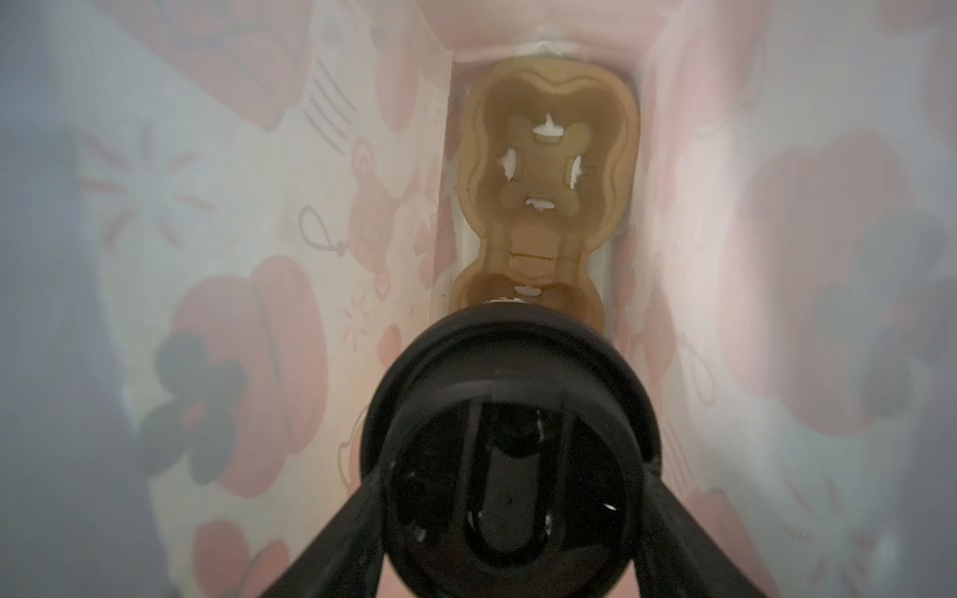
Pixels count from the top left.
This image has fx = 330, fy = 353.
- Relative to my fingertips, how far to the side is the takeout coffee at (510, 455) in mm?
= right: 2
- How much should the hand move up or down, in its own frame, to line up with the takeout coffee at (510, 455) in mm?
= up: 18
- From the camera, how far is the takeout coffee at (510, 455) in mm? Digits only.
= 80
